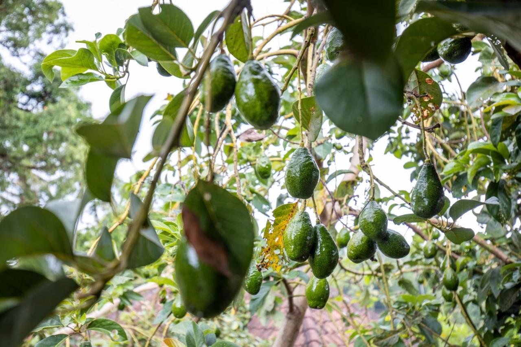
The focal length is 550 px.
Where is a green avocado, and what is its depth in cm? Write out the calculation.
Location: (257, 96)
Endpoints: (249, 60), (264, 128)
Apparent size = √((264 - 249)² + (128 - 60)²) = 70 px
Real size ≈ 9.6 cm
Distance = focal length · real size / apparent size = 550 · 9.6 / 70 = 75.4 cm
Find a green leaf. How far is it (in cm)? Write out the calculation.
Location: (362, 96)
Endpoints: (315, 90), (403, 100)
Apparent size = √((403 - 315)² + (100 - 90)²) = 89 px
Real size ≈ 9.6 cm
Distance = focal length · real size / apparent size = 550 · 9.6 / 89 = 59.3 cm
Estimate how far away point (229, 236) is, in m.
0.62
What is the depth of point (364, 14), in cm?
48.5
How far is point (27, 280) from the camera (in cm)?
55.9
